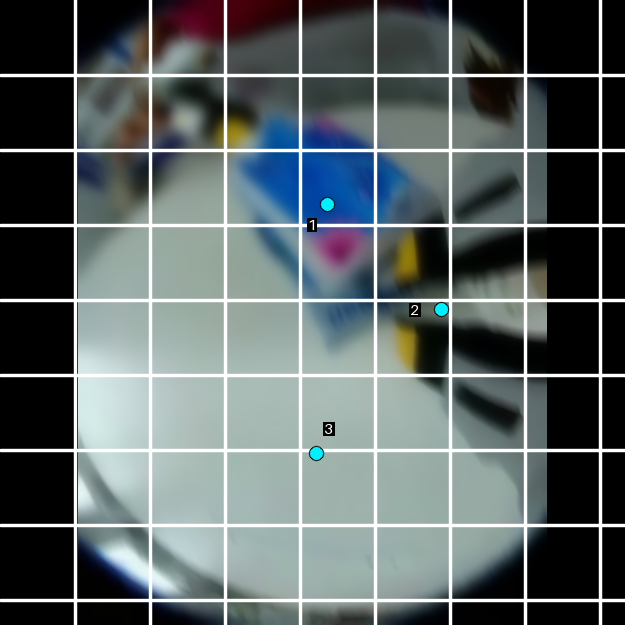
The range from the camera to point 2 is 0.127 meters.
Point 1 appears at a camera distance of 0.115 meters.
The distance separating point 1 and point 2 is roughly 0.106 meters.
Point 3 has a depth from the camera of 0.137 meters.
